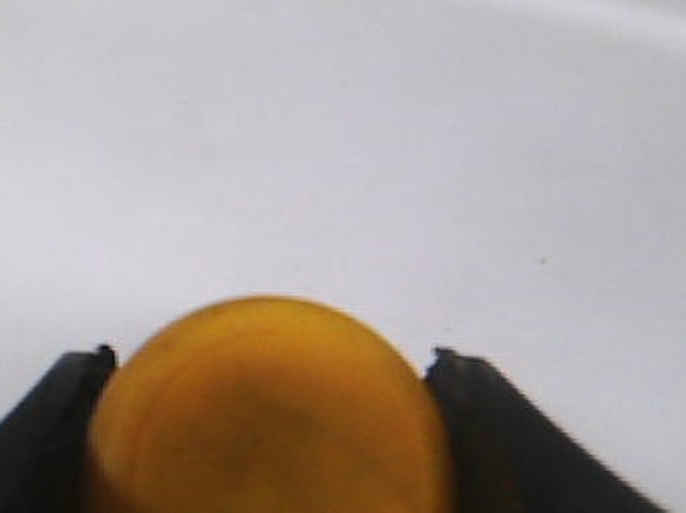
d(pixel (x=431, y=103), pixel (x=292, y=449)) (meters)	0.11
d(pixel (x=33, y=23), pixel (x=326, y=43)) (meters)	0.06
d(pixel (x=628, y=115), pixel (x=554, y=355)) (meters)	0.05
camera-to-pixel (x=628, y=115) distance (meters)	0.20
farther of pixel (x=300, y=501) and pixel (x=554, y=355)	pixel (x=554, y=355)
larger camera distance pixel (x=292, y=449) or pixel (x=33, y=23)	pixel (x=33, y=23)
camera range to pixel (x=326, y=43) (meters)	0.20
